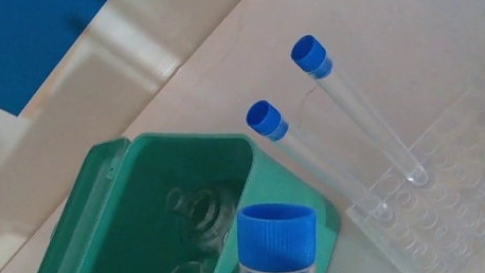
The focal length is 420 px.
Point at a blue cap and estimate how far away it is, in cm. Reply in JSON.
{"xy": [309, 54], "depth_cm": 20.2}
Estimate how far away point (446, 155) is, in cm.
31.6
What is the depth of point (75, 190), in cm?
47.9
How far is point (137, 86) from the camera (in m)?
0.603
